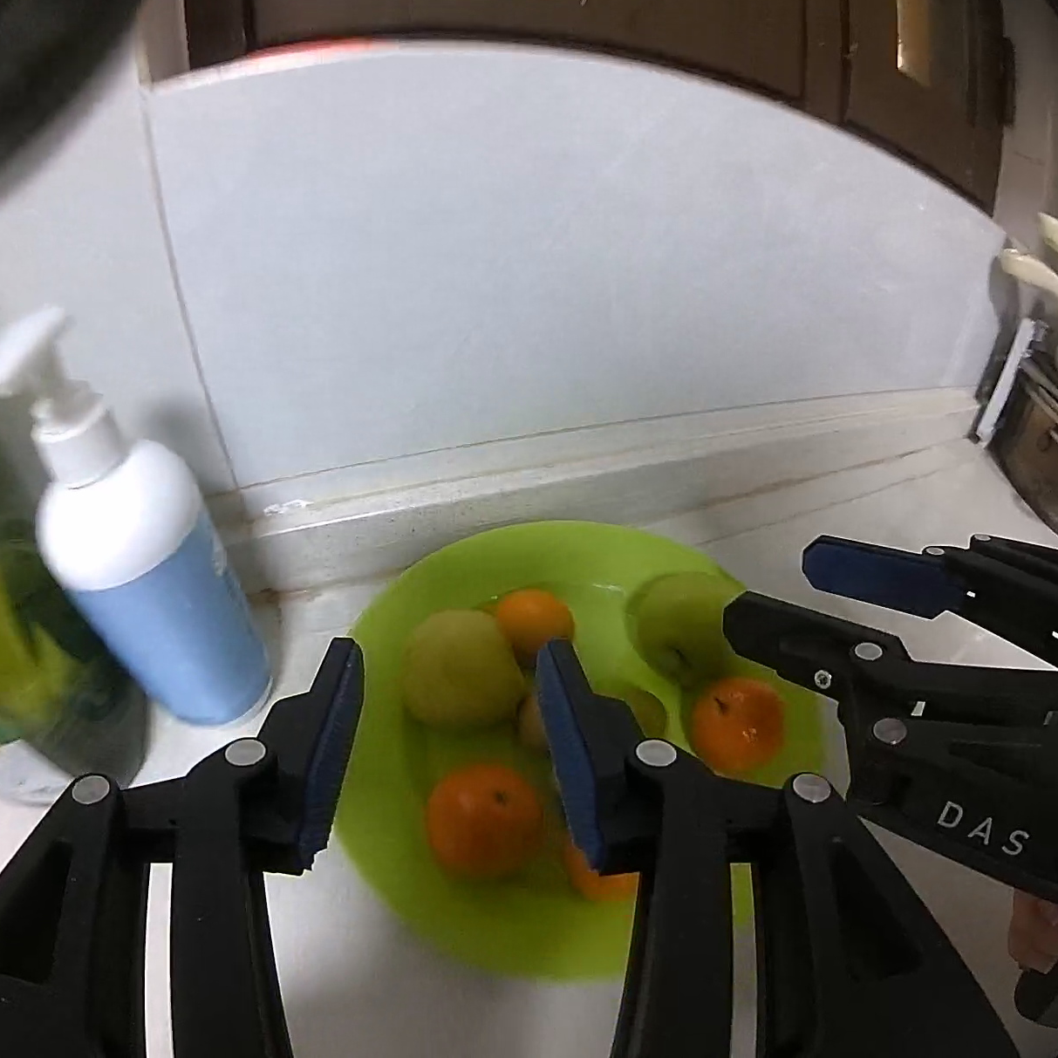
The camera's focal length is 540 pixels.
Does the lime green plate seen at (522, 925) need to move down or up in the image so that it reaches the green apple seen at (458, 678)?
A) up
B) down
A) up
From this view, does the green apple seen at (458, 678) appear narrower than 8.3 centimetres?
A) Yes
B) No
A) Yes
